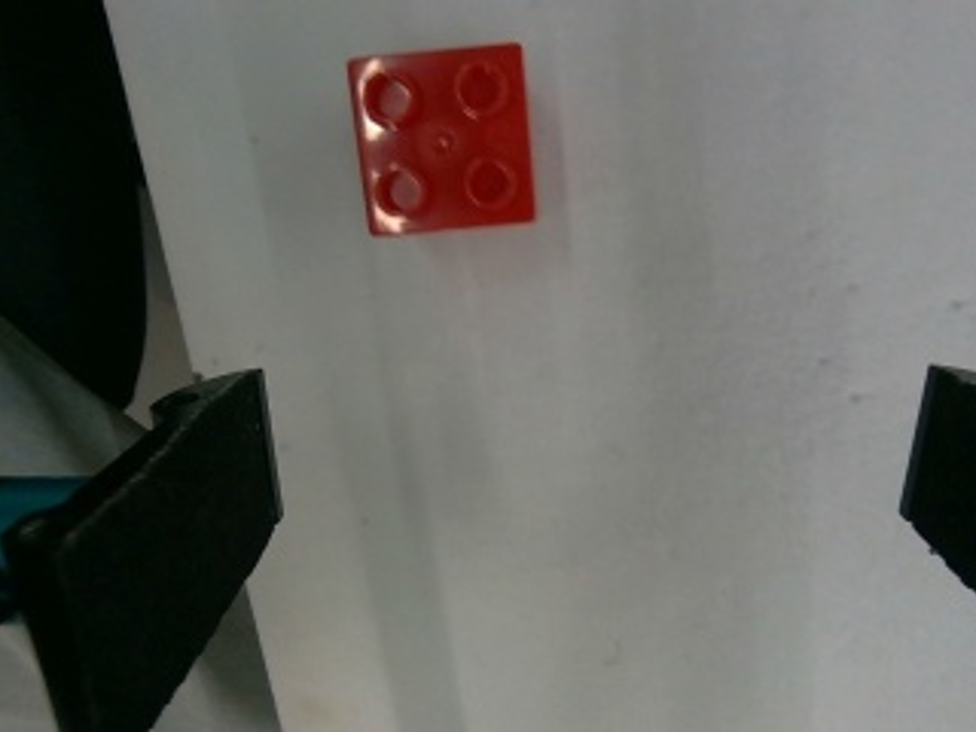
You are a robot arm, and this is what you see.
Input: 2cm wide hole, the red brick pass or not
Output: No
